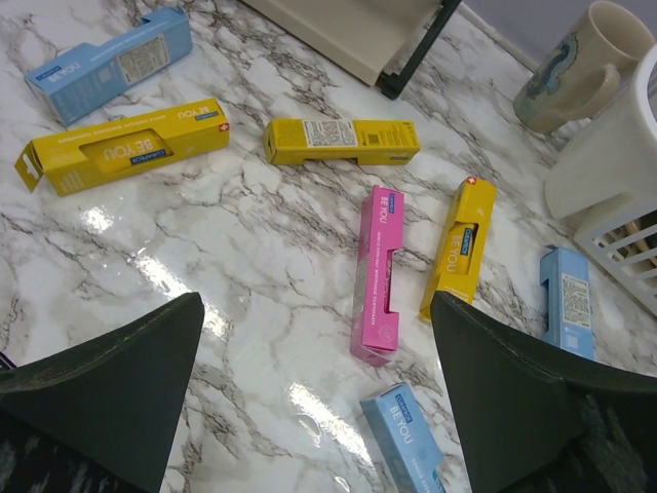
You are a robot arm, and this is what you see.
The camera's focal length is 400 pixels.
Check whether the light blue carton at (76,82) lies right of the TCP.
A) Yes
B) No
B

The gripper needs to line up with the pink carton at (375,324); what side-to-side move does that take?
A) 44 mm to the left
B) 44 mm to the right
B

How far forward until the jaws are level with the pink carton at (375,324)?
A) 177 mm
B) 90 mm
C) 45 mm
B

Is the tool tip left of the yellow Curaprox toothpaste carton at (92,156)?
A) No
B) Yes
A

how far till the fingertips are even with the yellow Curaprox toothpaste carton at (92,156)
A) 104 mm
B) 202 mm
B

What's the depth to the light blue carton at (76,82)?
A) 700 mm
B) 355 mm
B

